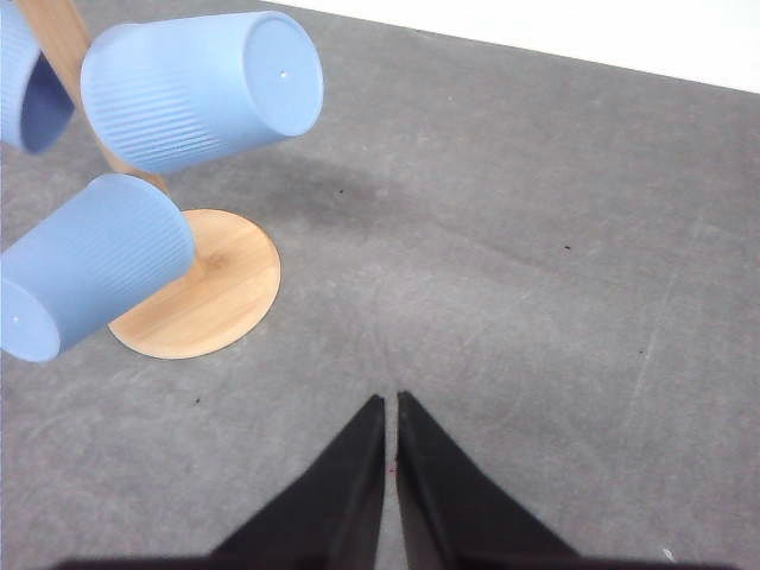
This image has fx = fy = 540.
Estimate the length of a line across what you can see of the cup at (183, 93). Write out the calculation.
Actual size ≈ 12.5 cm
Edge pixels: (83, 104), (321, 80)
Size in pixels = sqrt((321 - 83)^2 + (104 - 80)^2) = 239 px
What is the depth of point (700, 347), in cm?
45.0
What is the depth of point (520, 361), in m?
0.44
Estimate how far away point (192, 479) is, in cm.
38.6
